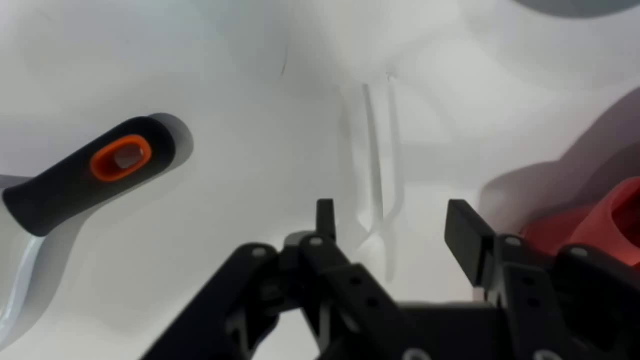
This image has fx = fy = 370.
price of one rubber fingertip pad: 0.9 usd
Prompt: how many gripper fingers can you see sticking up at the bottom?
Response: two

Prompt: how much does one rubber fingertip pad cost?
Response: one rubber fingertip pad costs 0.9 usd.

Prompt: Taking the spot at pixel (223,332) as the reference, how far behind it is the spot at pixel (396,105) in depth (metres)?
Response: 0.164

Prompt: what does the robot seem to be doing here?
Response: it looks like the gripper is hovering over a white surface with a few objects on it, maybe about to pick one up.

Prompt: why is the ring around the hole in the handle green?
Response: it's actually orange, not green.

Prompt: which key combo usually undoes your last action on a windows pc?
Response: ctrl + z

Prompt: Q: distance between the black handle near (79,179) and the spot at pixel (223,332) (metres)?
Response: 0.190

